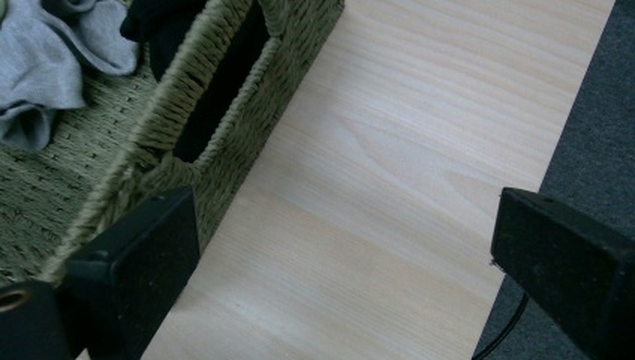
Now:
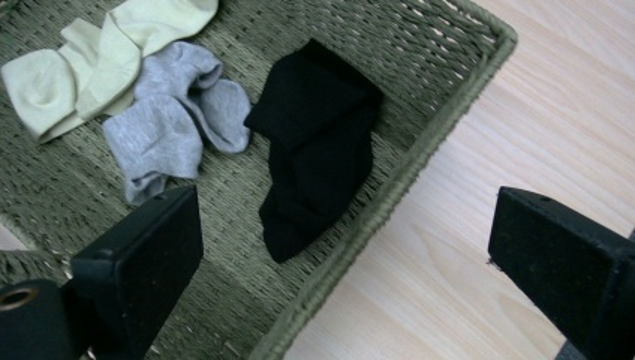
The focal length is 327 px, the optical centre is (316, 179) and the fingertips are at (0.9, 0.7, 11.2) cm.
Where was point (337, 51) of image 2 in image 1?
out of view
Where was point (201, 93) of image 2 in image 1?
[78, 19]
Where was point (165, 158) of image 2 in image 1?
[40, 89]
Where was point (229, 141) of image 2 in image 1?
[117, 64]
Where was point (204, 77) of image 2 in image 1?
[78, 1]
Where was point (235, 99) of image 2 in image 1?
[118, 20]
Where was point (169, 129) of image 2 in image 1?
[44, 60]
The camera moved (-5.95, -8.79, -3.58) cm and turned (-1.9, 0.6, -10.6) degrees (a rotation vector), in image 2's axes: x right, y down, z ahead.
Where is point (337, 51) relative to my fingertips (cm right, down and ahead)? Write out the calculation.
Match in image 1: out of view, so can't triangulate
Estimated depth ≈ 28.8 cm
Right of the camera = (x - centre x) * depth / focal length = (337 - 316) * 28.8 / 327 = 1.8 cm
Down from the camera = (y - centre y) * depth / focal length = (51 - 179) * 28.8 / 327 = -11.3 cm
Offset = (right, down, depth) - fingertips = (1.8, -11.3, 28.8) - (0.9, 0.7, 11.2) = (0.9, -12.0, 17.6) cm
Would the fingertips close on that exact spot? no
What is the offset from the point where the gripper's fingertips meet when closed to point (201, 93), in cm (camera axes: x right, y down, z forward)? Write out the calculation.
Match in image 1: (78, 19)
Lens distortion: small
Corrected for the turn = (78, 19) rotated by (1.9, -0.6, 10.6) degrees = (104, -39)
Shift in y = -39 - 93 = -132 px
Pixels from centre = -39 - 179 = -218 px
Depth = (focal length * move down - pixels from centre * move ahead) / shift = (327 * (-8.79) - (-218) * (-3.58)) / (-132) = (-2874.33 - 780.44) / (-132) = -3654.77 / (-132) = 27.7 cm
Right of the camera ≈ -9.9 cm
Down from the camera ≈ -7.3 cm
Offset = (right, down, depth) - fingertips = (-9.9, -7.3, 27.7) - (0.9, 0.7, 11.2) = (-10.8, -8.0, 16.5) cm
Would the fingertips close on that exact spot? no
